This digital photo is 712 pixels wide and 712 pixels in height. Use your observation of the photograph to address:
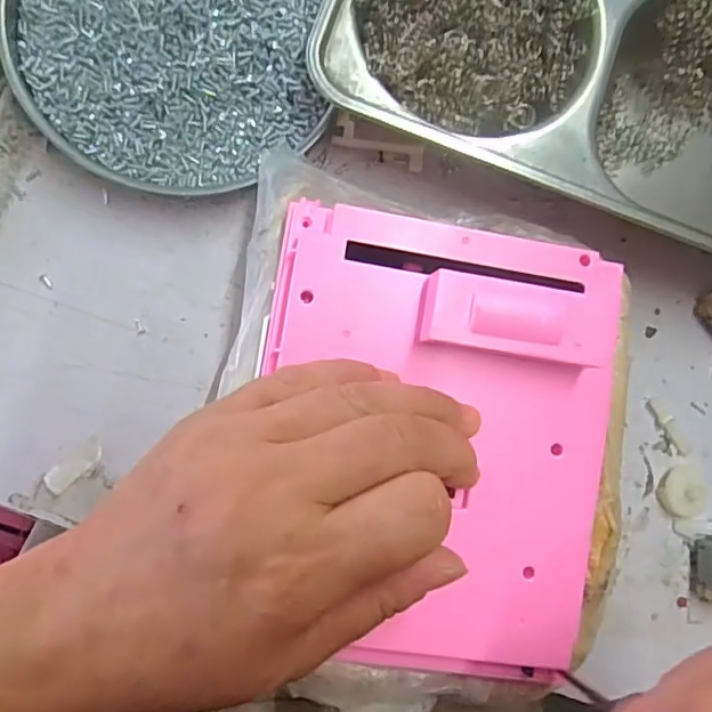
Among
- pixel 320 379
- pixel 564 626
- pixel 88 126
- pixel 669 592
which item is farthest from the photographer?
pixel 669 592

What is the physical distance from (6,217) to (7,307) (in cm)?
3.8

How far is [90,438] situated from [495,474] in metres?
0.163

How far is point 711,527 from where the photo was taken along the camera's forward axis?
0.296 metres

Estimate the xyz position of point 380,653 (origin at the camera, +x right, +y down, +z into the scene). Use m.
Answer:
(0.008, 0.101, 0.222)

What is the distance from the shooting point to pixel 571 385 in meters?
0.235

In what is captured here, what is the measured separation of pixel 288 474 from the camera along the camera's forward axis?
0.563 feet

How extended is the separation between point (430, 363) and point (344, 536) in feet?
0.268

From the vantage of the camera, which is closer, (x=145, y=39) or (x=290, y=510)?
(x=290, y=510)

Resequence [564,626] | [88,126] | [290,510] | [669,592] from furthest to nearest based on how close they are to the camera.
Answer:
1. [669,592]
2. [88,126]
3. [564,626]
4. [290,510]

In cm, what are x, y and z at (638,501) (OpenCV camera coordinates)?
(12.9, 6.6, 29.7)

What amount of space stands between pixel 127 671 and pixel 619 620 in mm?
216

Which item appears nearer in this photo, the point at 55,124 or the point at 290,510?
the point at 290,510

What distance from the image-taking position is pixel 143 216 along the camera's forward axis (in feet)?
0.911

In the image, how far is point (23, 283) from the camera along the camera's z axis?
270mm

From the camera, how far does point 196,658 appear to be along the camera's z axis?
169mm

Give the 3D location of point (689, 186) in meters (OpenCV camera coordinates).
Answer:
(0.156, -0.079, 0.304)

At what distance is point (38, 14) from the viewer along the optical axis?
0.851 feet

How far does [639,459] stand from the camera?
298mm

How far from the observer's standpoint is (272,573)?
163 mm

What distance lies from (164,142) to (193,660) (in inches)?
7.85

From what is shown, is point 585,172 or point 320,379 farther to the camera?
point 585,172

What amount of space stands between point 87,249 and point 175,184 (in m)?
0.047
